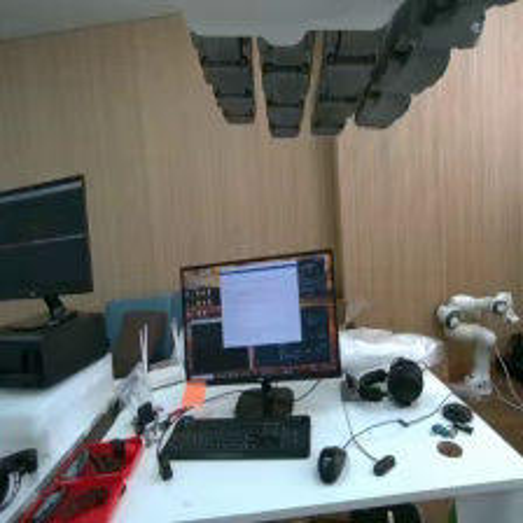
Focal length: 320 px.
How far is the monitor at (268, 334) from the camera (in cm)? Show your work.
Physical size: about 52.9 cm
Edge pixels: (186, 340), (337, 330)
Apparent size = sqrt((337 - 186)^2 + (340 - 330)^2) = 151 px
Distance from the camera = focal length * physical size / apparent size = 320 * 52.9 / 151 = 112.1 cm
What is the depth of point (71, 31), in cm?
276.1
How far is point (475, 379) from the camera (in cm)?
245.6
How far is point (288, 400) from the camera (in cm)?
111.0
